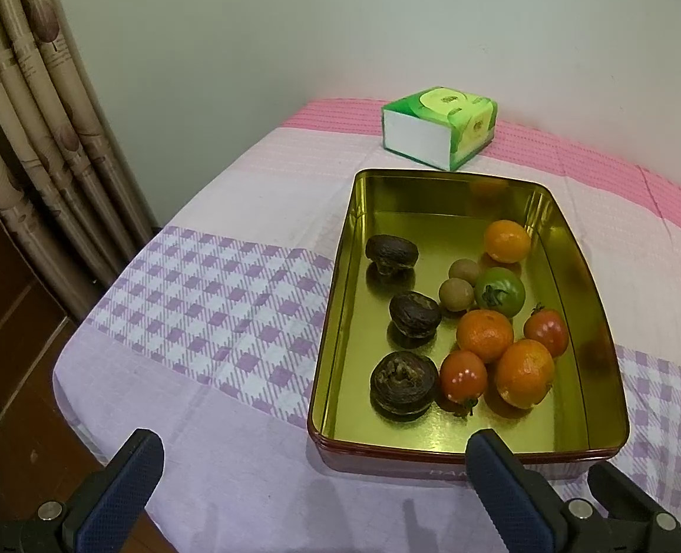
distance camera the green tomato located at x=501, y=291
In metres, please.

About 0.231 meters

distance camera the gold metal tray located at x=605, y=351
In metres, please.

About 0.177 meters

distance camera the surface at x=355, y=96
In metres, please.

About 0.593 meters

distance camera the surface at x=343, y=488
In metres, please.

About 0.177 meters

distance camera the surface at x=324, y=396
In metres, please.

About 0.173 meters

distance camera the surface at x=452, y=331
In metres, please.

About 0.245 meters

